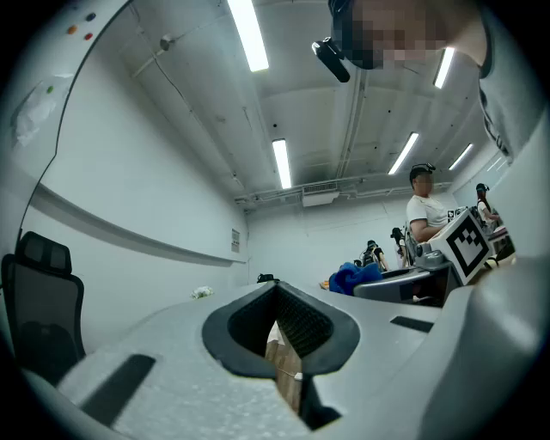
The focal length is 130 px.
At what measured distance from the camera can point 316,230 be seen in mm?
3496

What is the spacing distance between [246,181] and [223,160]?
104.1cm

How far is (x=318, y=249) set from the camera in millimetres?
3303

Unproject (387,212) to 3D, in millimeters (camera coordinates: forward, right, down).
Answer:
(3255, 3471, -141)

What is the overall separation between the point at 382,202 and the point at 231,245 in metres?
4.59

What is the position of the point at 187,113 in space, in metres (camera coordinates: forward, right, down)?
(1.332, -1.229, -1.483)

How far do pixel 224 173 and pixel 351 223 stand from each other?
11.602ft

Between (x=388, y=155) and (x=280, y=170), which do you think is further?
(x=388, y=155)

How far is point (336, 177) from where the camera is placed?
10.873 feet

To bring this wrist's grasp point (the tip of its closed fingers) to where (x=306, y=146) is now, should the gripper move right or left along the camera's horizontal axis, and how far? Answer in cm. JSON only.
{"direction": "right", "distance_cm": 66.4}

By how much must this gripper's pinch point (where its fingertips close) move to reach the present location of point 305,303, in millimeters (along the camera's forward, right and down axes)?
(-34, 13, 5)

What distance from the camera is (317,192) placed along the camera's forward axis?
312.5 centimetres

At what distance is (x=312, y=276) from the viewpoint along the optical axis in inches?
121.27

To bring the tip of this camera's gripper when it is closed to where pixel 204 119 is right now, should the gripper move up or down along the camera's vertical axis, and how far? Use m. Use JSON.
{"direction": "up", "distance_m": 1.552}

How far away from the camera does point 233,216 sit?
3.17 meters

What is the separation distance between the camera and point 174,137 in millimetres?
1465

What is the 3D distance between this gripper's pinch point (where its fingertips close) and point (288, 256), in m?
3.44

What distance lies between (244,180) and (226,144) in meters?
1.01

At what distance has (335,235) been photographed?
335.7 centimetres

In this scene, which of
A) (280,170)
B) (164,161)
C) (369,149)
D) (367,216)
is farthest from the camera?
(367,216)

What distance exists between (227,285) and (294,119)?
3.54 metres

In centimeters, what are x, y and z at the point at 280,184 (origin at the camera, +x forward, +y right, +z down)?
(314.4, 15.2, -81.8)

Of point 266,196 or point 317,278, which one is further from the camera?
point 266,196

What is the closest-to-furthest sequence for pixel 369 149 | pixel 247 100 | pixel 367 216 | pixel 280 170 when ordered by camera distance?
pixel 247 100, pixel 280 170, pixel 369 149, pixel 367 216

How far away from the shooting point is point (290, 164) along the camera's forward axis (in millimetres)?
2902

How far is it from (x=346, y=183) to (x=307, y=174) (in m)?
1.21
